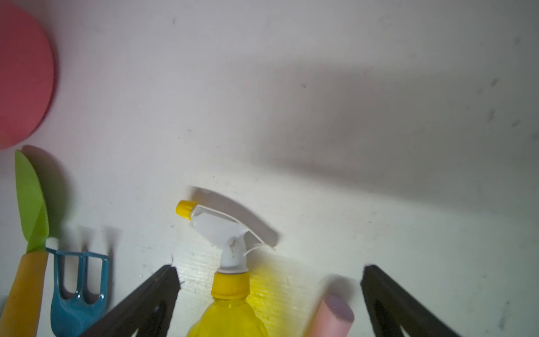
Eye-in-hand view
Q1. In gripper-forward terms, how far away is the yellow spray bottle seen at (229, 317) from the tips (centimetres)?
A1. 1.9 centimetres.

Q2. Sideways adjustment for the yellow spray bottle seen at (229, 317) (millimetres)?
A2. Left: 33 millimetres.

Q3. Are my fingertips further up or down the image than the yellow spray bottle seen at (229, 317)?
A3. Up.

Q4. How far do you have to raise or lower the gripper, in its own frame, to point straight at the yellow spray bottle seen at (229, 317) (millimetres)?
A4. Down: 75 millimetres.

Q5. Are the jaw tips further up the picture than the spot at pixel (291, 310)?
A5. Yes.

